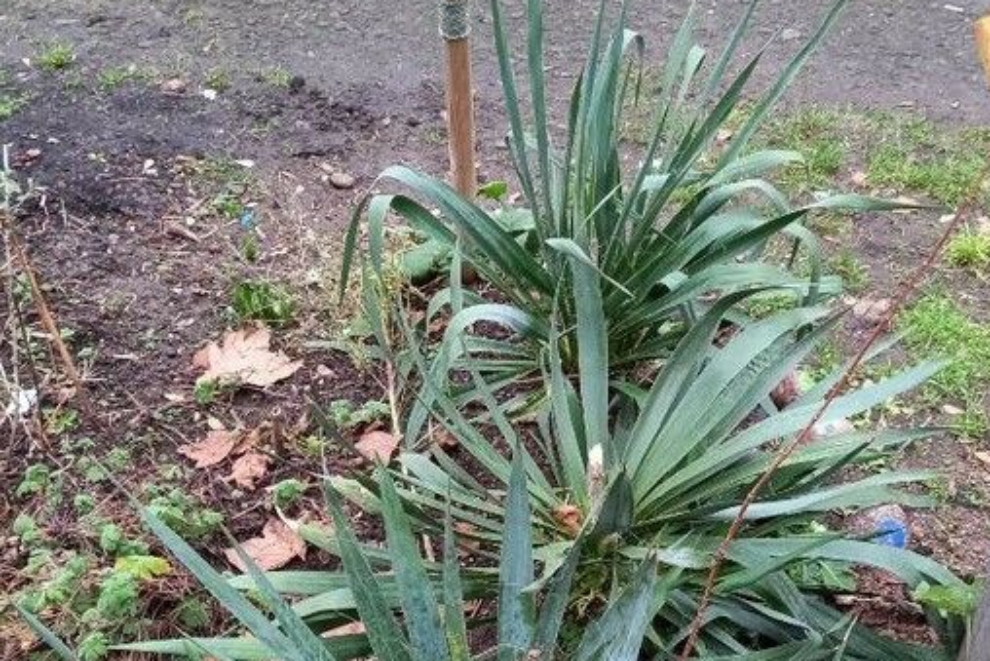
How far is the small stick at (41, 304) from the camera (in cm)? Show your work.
Edge pixels: (0, 216), (81, 389)
Real span ≈ 39.0 cm
Apparent span = √((81 − 0)² + (389 − 216)²) = 191 px
Focal length ≈ 1110 px
Distance = focal length × real span / apparent span = 1110 × 39.0 / 191 = 226.6 cm
